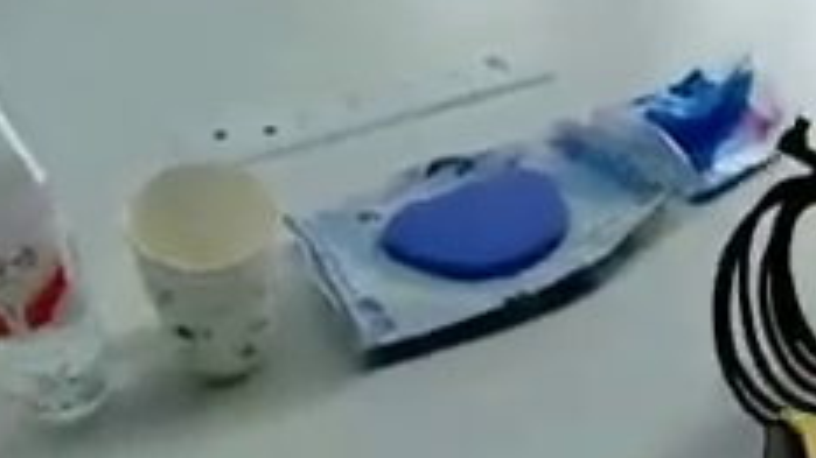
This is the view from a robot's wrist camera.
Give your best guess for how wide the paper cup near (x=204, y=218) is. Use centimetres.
The breadth of the paper cup near (x=204, y=218) is about 5.3 centimetres.
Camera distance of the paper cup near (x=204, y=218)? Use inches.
The range from the camera to the paper cup near (x=204, y=218) is 13.0 inches.
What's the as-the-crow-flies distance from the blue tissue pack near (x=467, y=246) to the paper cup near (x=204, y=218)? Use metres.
Between the blue tissue pack near (x=467, y=246) and the paper cup near (x=204, y=218), the distance is 0.138 metres.
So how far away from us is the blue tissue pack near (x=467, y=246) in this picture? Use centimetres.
The distance between the lens and the blue tissue pack near (x=467, y=246) is 37.9 centimetres.
